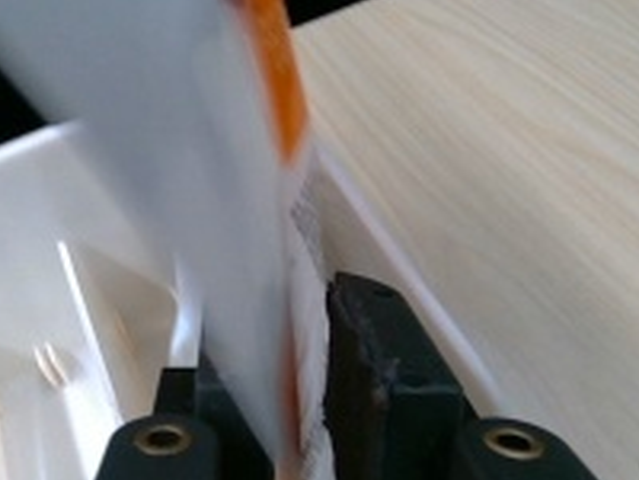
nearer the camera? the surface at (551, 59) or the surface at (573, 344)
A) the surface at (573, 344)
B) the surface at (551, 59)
A
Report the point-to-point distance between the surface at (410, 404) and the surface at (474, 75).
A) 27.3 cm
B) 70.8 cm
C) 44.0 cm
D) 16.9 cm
A
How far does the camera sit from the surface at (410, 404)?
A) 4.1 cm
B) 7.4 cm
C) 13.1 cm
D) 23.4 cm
B
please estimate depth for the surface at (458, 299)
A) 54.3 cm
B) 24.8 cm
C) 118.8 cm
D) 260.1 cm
B
